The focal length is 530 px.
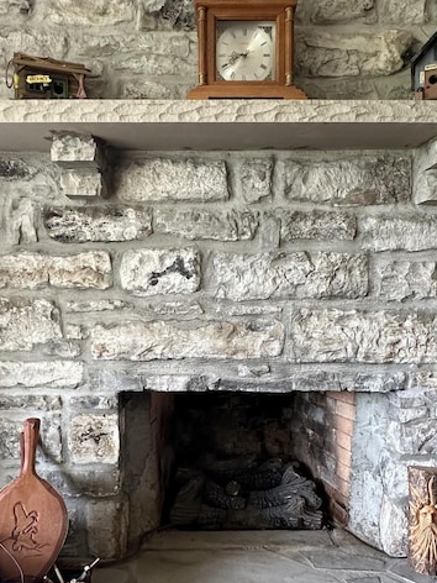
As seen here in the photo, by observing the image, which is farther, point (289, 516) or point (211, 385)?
point (289, 516)

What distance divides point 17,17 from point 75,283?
2.60 feet

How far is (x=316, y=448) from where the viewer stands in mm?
2139

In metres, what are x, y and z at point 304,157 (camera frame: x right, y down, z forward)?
(0.26, -0.40, 1.64)

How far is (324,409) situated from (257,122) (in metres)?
1.18

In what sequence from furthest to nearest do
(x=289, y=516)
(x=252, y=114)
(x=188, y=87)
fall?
(x=289, y=516) > (x=188, y=87) > (x=252, y=114)

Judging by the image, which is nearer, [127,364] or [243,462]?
[127,364]

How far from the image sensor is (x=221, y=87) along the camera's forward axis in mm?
1490

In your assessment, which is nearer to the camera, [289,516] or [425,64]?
[425,64]

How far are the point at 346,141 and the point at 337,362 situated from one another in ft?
2.17

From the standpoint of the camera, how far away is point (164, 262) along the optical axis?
5.33 feet

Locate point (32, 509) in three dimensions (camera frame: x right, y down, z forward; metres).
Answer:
(-0.51, 0.60, 1.40)

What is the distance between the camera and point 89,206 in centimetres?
163

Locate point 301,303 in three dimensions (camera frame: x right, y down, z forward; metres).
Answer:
(0.26, 0.04, 1.65)

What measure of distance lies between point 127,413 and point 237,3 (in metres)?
1.26

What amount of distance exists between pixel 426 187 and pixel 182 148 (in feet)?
2.39

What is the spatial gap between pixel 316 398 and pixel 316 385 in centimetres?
49

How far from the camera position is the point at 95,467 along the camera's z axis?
163 centimetres

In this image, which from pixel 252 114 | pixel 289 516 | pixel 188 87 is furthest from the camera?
pixel 289 516

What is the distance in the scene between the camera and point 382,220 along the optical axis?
164cm

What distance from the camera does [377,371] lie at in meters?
1.66

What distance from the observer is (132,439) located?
5.94ft

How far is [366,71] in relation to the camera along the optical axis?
1.66 m
